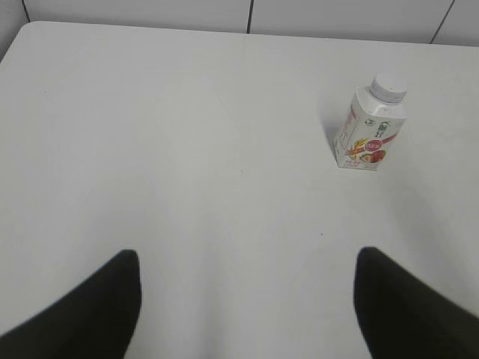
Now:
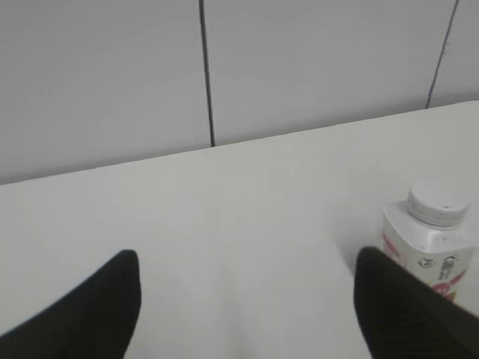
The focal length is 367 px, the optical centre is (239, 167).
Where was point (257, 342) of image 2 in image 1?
[254, 155]
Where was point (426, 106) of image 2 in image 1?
[430, 41]
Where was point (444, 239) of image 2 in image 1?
[385, 110]
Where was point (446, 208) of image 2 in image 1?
[391, 89]
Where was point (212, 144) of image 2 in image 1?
[248, 32]
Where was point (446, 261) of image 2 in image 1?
[382, 124]
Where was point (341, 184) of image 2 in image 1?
[339, 82]
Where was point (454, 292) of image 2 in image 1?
[384, 150]
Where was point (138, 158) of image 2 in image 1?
[187, 29]
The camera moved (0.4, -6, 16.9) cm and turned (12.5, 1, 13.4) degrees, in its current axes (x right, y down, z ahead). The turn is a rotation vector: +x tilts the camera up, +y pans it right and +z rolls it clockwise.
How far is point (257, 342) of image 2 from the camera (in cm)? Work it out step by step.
In image 1: (254, 155)
Lens distortion: small
Corrected for the turn = (254, 155) rotated by (-12.5, -1, -13.4) degrees = (254, 233)
Parallax in y = 233 - 342 = -109 px
Pixels from centre = 233 - 167 = 66 px
Depth = (focal length · move down - pixels from centre · move ahead) / parallax = (367 · (-6) - 66 · 16.9) / (-109) = (-2202 - 1115.4) / (-109) = -3317.4 / (-109) = 30.4 cm
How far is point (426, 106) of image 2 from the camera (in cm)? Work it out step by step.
In image 1: (430, 41)
Lens distortion: small
Corrected for the turn = (430, 41) rotated by (-12.5, -1, -13.4) degrees = (388, 89)
Parallax in x = 388 - 426 = -38 px
Pixels from centre = 388 - 239 = 149 px
Depth = (focal length · move right - pixels from centre · move ahead) / parallax = (367 · 0.4 - 149 · 16.9) / (-38) = (146.8 - 2518.1) / (-38) = -2371.3 / (-38) = 62.4 cm
